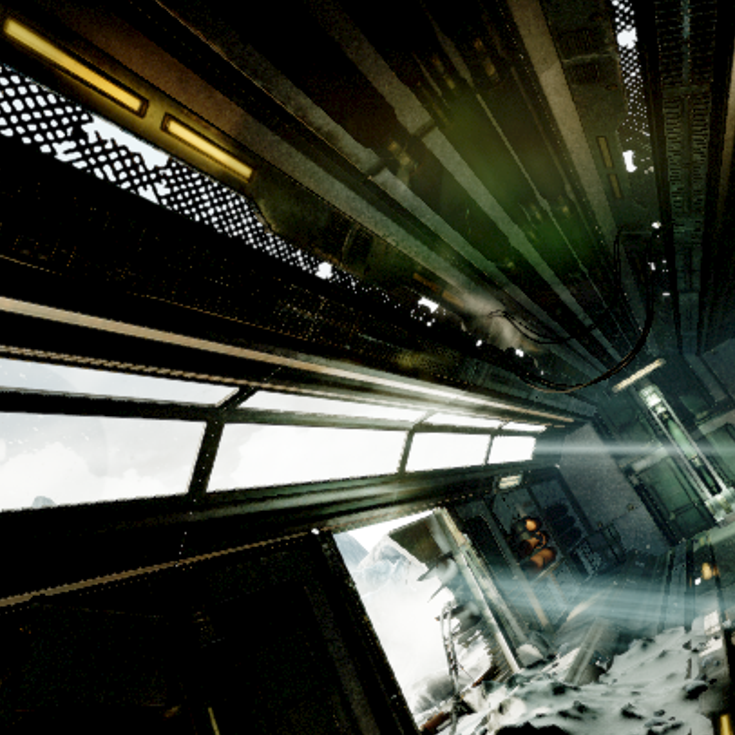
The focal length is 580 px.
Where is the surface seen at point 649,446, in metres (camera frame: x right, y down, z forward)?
(8.08, 2.25, 15.88)

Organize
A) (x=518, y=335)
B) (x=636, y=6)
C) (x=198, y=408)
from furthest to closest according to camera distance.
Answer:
(x=518, y=335), (x=198, y=408), (x=636, y=6)

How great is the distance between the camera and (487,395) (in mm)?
8355

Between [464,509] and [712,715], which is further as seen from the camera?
[464,509]

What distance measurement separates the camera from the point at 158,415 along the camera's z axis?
14.4 feet

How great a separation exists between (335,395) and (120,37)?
11.8 ft

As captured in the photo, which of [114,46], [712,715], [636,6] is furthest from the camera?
[712,715]

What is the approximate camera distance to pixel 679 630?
25.9ft

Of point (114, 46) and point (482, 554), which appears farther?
point (482, 554)

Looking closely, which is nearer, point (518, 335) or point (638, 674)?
point (638, 674)

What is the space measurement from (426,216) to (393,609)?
20882 millimetres

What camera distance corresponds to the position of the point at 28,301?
289cm

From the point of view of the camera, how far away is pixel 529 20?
3.35 metres

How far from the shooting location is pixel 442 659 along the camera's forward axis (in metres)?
19.2

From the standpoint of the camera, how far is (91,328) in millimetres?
3255

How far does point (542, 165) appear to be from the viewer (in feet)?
16.0

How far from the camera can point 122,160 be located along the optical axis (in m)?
2.97

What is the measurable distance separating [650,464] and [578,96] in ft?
46.6

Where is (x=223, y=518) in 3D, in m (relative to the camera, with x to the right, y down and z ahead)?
(-1.19, 1.27, 5.21)

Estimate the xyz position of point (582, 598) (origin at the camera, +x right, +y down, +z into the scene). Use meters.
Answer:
(4.73, 5.04, 12.51)

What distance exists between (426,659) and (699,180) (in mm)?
18488

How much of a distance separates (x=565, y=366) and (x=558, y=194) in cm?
688

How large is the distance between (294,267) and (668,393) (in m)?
14.9
